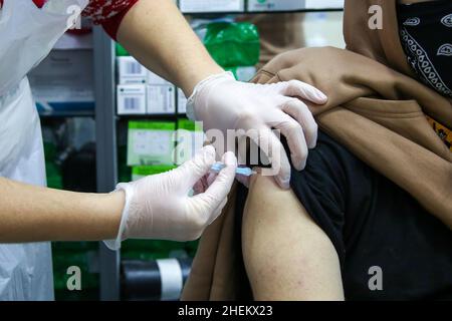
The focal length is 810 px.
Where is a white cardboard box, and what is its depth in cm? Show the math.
Location: (64, 82)
Endpoints: (37, 106), (92, 56)
Span in the image = √((92 - 37)² + (106 - 56)²) = 74 px
Real span ≈ 15.5 cm
Depth = focal length × real span / span in the image = 810 × 15.5 / 74 = 169.7 cm
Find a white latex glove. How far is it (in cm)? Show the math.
Location: (260, 114)
Endpoints: (194, 89), (316, 136)
Span in the image = √((316 - 194)² + (136 - 89)²) = 131 px
Real span ≈ 15.5 cm
Depth = focal length × real span / span in the image = 810 × 15.5 / 131 = 95.8 cm
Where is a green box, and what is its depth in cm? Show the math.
Location: (151, 142)
Endpoints: (128, 149), (175, 136)
Span in the image = √((175 - 128)² + (149 - 136)²) = 49 px
Real span ≈ 10.1 cm
Depth = focal length × real span / span in the image = 810 × 10.1 / 49 = 167.0 cm
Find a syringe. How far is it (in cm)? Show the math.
Location: (238, 171)
Endpoints: (212, 166), (256, 173)
Span in the image = √((256 - 212)² + (173 - 166)²) = 45 px
Real span ≈ 5.3 cm
Depth = focal length × real span / span in the image = 810 × 5.3 / 45 = 95.4 cm
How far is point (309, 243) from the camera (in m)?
0.890
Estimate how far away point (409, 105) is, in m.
0.928
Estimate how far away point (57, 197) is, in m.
0.881
